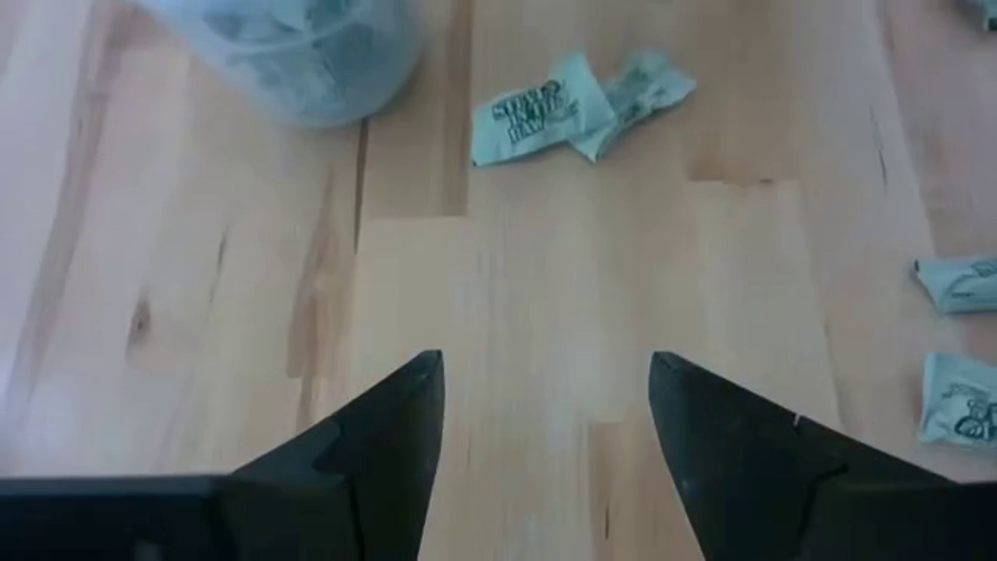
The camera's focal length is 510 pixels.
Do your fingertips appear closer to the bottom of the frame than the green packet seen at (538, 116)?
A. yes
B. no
A
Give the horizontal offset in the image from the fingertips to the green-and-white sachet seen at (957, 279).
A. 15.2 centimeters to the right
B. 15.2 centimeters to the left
A
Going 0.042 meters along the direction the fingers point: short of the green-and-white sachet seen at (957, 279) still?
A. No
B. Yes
B
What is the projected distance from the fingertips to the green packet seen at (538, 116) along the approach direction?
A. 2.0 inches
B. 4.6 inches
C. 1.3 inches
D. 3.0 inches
B
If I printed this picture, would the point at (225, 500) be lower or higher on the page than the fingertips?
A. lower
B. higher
A
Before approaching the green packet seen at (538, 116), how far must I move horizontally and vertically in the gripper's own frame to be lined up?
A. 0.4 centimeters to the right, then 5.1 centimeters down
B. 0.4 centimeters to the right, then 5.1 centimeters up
B
